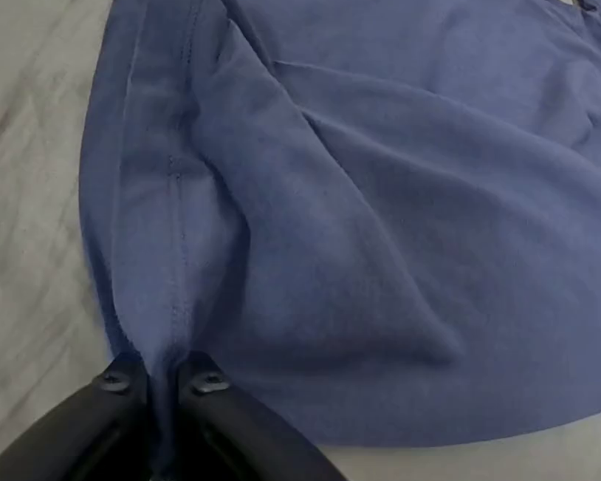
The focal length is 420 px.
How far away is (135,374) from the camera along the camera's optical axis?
0.299ft

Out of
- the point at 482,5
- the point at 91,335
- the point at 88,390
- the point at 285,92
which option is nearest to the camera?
the point at 88,390

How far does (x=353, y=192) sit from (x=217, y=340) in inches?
2.96

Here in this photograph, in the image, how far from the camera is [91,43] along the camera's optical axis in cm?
13.5

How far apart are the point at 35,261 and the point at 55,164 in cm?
3.4

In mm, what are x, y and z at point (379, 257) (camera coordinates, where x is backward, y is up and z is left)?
(-160, -7, -30)

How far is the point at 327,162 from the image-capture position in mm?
162

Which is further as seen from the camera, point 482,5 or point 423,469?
point 482,5

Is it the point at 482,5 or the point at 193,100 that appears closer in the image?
the point at 193,100

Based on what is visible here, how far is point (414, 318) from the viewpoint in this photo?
6.44 inches

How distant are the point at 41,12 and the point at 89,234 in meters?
0.100

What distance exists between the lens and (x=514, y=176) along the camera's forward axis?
0.222 m

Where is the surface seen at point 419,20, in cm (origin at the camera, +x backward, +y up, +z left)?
(-23.2, 12.8, -8.1)

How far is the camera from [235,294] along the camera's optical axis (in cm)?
14.2

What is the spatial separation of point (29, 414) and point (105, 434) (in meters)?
0.046

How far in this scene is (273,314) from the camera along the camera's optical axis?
0.143 m

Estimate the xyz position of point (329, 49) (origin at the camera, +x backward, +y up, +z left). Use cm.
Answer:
(-19.6, 9.3, -1.9)

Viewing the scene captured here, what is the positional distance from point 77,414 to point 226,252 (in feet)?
0.259

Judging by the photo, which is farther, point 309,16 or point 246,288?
point 309,16

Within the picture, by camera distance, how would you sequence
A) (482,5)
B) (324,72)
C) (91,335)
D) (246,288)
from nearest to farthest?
1. (91,335)
2. (246,288)
3. (324,72)
4. (482,5)

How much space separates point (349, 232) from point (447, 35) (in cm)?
16.6

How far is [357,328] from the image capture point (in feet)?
0.499

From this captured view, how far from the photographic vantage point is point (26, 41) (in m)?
0.123
